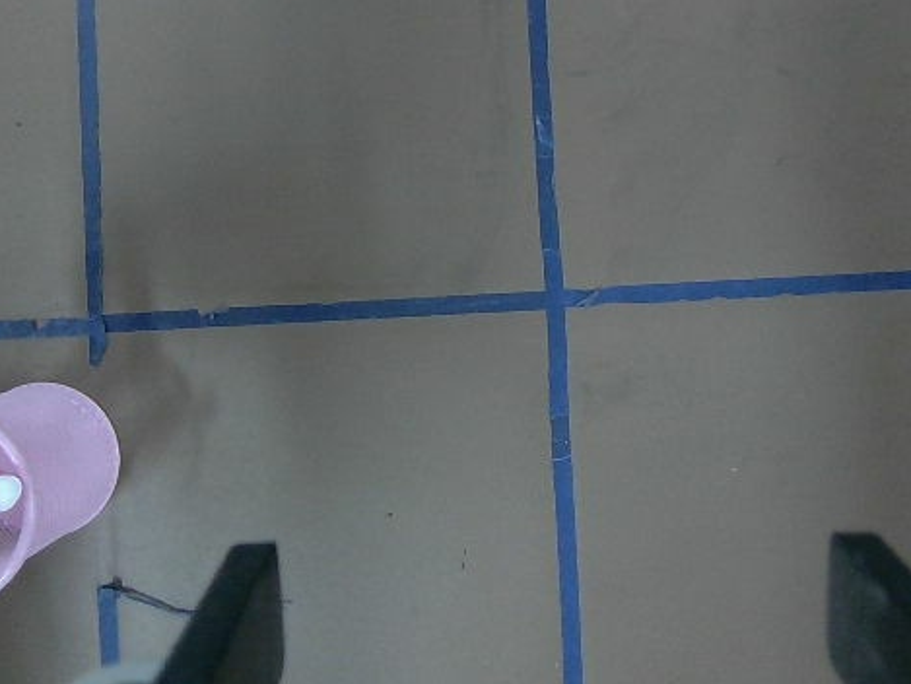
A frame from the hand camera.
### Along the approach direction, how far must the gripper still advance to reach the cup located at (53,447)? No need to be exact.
249 mm

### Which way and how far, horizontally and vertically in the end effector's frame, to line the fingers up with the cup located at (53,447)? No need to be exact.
210 mm to the left, then 69 mm down

